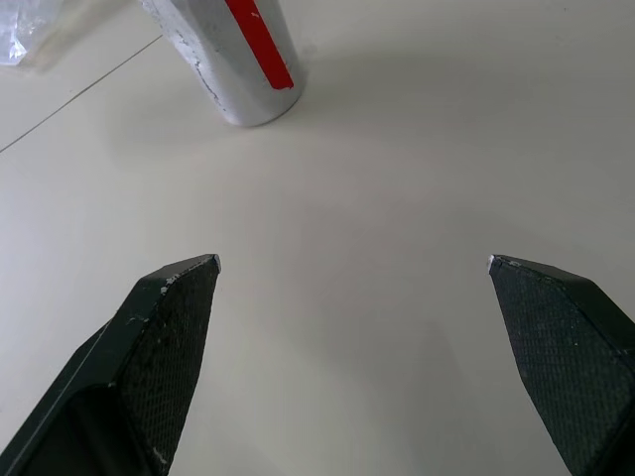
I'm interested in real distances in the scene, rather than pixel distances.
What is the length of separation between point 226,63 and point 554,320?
160mm

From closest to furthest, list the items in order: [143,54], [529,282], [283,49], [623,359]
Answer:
[623,359], [529,282], [283,49], [143,54]

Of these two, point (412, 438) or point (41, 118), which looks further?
point (41, 118)

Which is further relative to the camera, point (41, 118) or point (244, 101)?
point (41, 118)

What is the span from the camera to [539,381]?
3.16 inches

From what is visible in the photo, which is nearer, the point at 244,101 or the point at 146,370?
the point at 146,370

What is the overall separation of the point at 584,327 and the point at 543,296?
13 mm

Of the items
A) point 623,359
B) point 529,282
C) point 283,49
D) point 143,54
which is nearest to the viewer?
point 623,359

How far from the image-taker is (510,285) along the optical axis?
0.09m

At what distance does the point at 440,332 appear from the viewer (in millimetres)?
113

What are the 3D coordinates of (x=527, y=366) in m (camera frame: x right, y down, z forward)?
(0.046, 0.028, 0.085)

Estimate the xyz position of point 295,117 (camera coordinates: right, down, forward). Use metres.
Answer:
(-0.011, -0.060, 0.193)

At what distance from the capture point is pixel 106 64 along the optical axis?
0.27 meters

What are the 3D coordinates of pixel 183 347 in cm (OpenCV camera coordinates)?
(-2.6, 2.1, 7.6)

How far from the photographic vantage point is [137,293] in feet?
0.24

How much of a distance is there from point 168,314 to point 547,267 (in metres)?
0.08

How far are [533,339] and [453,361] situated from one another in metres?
0.03

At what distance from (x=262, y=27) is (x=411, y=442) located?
0.17 metres

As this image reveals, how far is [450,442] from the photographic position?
0.09 meters

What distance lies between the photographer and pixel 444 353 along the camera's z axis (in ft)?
0.35

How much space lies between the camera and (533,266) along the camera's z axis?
8.6 cm

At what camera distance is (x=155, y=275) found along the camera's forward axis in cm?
8.0

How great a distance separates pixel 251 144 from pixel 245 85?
27 mm
